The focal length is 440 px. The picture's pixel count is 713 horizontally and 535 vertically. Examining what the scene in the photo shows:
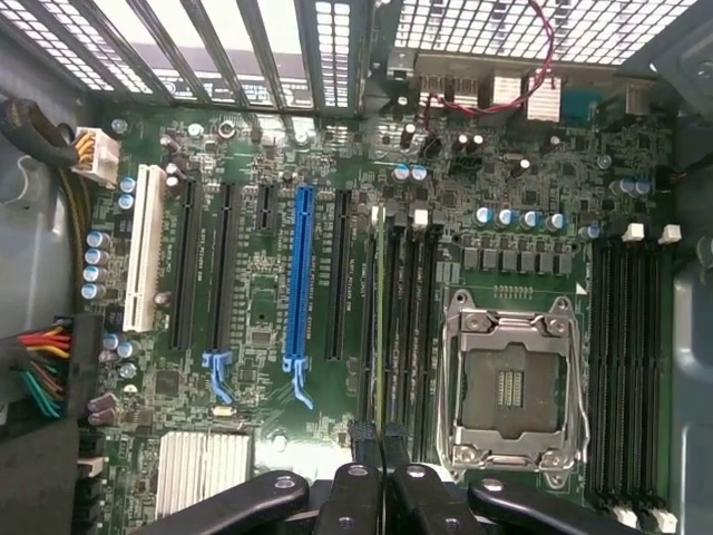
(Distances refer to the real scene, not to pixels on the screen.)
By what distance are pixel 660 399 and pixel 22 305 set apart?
32.6 centimetres

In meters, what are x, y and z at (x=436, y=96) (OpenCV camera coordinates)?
(0.042, -0.093, 0.230)

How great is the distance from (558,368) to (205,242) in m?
0.202

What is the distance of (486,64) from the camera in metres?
0.216

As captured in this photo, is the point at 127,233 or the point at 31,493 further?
the point at 127,233

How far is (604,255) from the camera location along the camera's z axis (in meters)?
0.239

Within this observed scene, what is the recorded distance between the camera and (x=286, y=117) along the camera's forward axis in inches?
9.57

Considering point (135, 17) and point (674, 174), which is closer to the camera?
point (135, 17)

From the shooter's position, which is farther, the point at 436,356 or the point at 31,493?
the point at 436,356

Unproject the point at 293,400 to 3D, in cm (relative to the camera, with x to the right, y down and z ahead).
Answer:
(-3.3, 6.8, 23.3)

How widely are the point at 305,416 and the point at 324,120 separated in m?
0.161

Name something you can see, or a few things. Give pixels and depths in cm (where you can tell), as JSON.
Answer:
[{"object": "blue slot strip", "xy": [299, 279], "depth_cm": 23.0}, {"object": "ram", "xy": [381, 323]}, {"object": "empty CPU socket", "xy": [514, 386], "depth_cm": 23.4}]

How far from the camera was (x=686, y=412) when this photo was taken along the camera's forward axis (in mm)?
230

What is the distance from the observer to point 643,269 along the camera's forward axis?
24.1 cm

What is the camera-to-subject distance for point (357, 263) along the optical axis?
0.782 feet

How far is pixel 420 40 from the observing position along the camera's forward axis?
0.201 meters

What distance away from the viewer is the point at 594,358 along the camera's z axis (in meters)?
0.236

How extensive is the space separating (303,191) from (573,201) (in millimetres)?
150
